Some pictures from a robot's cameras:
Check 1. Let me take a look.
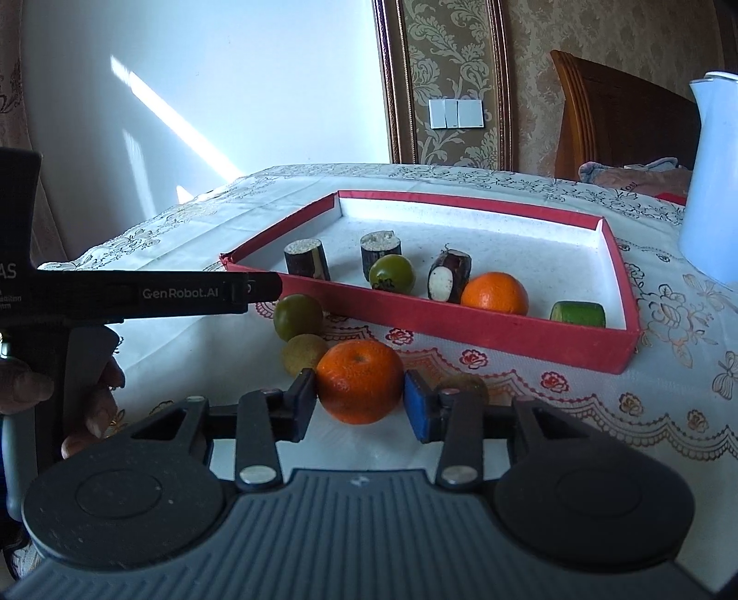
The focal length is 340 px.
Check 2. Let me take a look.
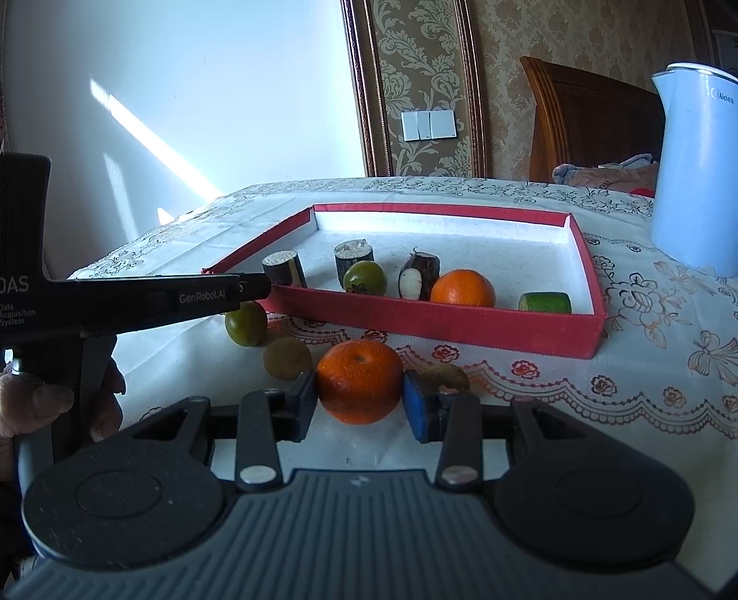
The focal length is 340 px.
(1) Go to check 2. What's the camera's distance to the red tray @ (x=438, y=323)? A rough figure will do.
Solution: 21 cm
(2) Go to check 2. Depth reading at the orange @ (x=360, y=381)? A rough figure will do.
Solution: 13 cm
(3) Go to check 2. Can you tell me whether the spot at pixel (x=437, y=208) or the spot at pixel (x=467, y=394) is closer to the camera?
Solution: The spot at pixel (x=467, y=394)
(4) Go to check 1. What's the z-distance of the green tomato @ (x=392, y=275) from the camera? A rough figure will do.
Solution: 25 cm
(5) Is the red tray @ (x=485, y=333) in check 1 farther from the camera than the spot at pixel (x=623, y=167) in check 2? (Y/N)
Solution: N
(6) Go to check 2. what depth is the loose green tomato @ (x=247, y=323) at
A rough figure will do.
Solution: 24 cm
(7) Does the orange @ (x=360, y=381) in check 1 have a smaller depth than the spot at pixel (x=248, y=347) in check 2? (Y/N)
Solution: Y
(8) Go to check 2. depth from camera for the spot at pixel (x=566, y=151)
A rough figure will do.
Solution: 97 cm
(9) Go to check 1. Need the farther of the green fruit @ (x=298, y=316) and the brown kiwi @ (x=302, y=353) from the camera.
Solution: The green fruit
